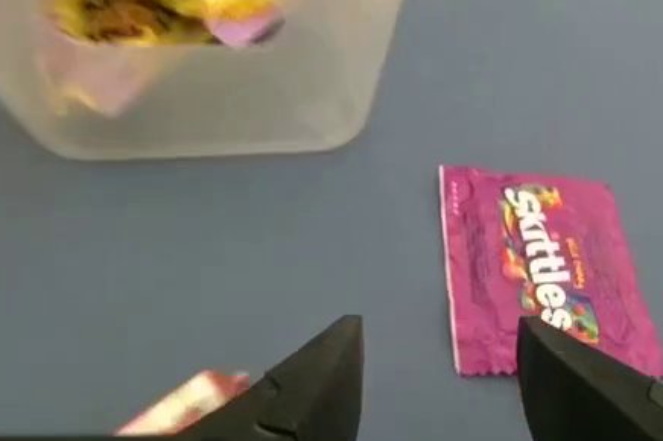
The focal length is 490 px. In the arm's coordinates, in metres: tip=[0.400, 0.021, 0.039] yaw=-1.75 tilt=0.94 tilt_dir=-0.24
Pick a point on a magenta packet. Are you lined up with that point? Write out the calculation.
Magenta packet: at (539, 257)
Spot straight below the gripper: (419, 396)
Error right in the image ~ 0.045 m
Error up in the image ~ 0.051 m
Image right, in the arm's axes = (cos(yaw), sin(yaw)) = (cos(-1.75), sin(-1.75)) = (-0.178, -0.984)
Image up, in the arm's axes = (-sin(yaw), cos(yaw)) = (0.984, -0.178)
Move = error right * image right + error up * image up = 0.045 * (-0.178, -0.984) + 0.051 * (0.984, -0.178) = (0.042, -0.053) m
New position = tip + move = (0.400, 0.021) + (0.042, -0.053) = (0.442, -0.032) m
Length of the move = sqrt(0.042**2 + (-0.053)**2) = 0.068 m
Lined up (within 0.02 m)? 0.068 >= 0.02, so no
